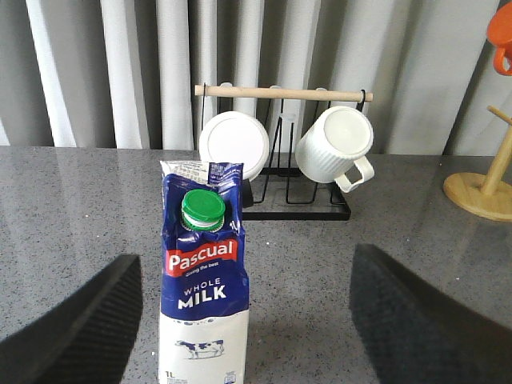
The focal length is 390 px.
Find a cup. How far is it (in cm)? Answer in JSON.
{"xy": [334, 146], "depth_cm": 49.0}
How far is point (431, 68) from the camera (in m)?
0.699
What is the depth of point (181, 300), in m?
0.278
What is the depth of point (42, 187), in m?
0.593
